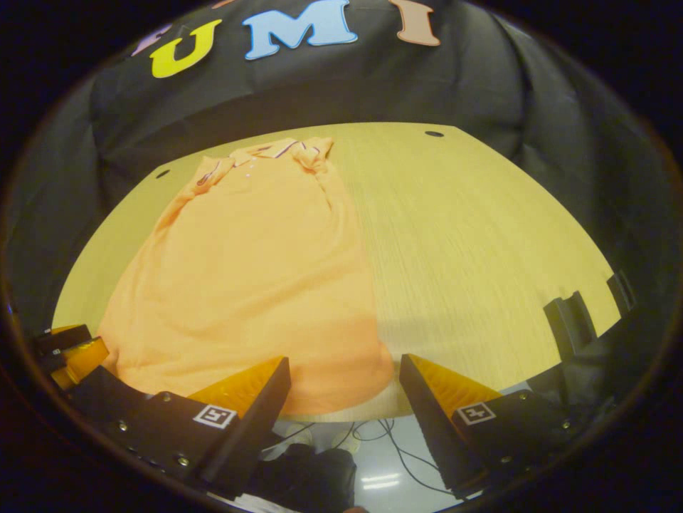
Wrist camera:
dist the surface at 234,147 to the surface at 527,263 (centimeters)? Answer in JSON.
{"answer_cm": 77.1}

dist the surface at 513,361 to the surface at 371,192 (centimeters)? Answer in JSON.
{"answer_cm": 29.5}

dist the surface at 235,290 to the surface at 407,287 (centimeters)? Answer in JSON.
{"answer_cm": 16.8}

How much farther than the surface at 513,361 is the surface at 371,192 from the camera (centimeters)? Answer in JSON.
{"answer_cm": 17.9}

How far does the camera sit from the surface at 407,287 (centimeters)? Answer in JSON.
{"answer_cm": 20.2}

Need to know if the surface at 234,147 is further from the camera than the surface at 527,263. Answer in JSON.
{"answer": true}

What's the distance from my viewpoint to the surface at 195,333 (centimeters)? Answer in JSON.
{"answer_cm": 17.5}

